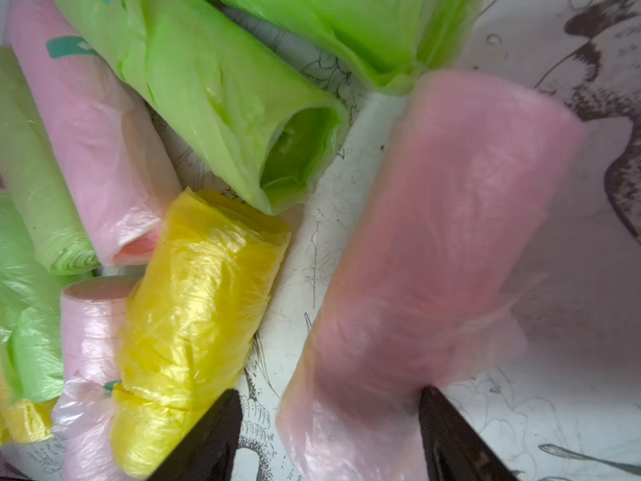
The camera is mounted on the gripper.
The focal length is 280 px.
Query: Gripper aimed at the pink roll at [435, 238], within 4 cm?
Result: No
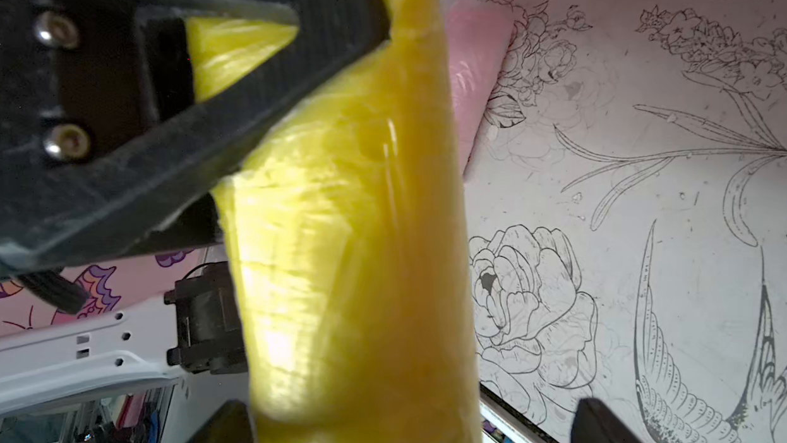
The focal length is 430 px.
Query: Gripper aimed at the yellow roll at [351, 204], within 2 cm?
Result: No
